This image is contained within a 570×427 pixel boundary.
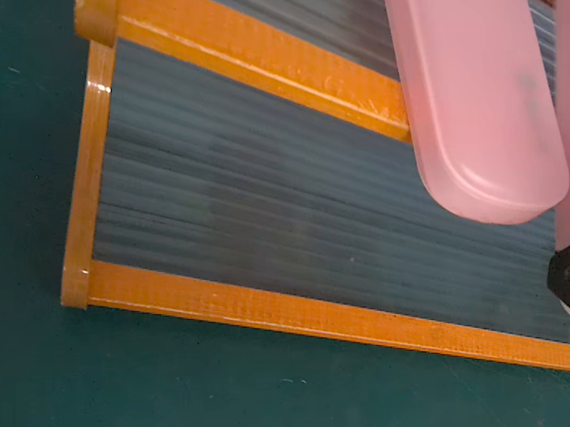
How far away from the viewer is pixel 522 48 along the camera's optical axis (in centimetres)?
23.1

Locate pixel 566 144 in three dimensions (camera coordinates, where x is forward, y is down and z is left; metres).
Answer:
(0.229, -0.031, -0.128)

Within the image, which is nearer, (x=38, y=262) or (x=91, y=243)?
(x=91, y=243)

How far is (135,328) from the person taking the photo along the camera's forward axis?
0.308 metres

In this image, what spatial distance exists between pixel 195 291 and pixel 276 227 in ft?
0.227

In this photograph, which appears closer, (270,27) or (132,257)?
(270,27)

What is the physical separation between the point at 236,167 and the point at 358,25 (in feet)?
0.457

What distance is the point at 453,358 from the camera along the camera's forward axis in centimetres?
36.1

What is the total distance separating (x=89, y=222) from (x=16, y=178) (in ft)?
0.200

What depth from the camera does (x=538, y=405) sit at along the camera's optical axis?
368mm

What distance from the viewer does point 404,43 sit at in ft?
0.728

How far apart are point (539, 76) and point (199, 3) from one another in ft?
0.458

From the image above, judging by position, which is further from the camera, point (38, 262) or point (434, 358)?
point (434, 358)

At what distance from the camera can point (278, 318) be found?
31.1cm

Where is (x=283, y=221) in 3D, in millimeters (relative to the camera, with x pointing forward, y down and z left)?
(350, 7, -2)

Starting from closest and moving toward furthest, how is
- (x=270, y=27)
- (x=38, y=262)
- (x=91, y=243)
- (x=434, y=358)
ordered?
(x=270, y=27) < (x=91, y=243) < (x=38, y=262) < (x=434, y=358)

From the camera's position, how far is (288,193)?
35.8 centimetres

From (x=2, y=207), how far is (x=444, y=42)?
0.753ft

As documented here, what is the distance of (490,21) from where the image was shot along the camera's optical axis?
0.229 meters

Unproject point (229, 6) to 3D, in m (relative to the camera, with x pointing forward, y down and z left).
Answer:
(0.217, -0.067, 0.016)

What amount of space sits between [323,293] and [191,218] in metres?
0.086

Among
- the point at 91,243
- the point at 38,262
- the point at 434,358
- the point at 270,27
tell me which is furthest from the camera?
the point at 434,358

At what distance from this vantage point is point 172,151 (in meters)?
0.344
